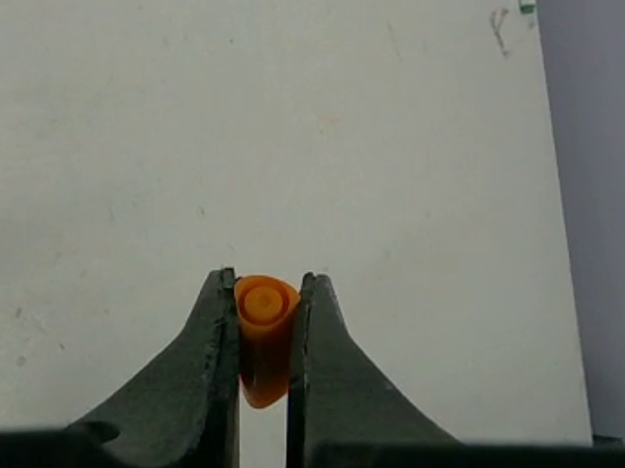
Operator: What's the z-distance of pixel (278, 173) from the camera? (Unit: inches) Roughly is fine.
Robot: 15 inches
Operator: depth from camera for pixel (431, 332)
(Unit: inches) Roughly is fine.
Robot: 20 inches
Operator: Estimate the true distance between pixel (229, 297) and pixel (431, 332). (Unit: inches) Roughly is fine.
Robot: 15 inches
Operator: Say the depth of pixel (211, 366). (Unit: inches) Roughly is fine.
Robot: 4 inches
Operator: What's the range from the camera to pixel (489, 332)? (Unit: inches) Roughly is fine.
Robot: 22 inches
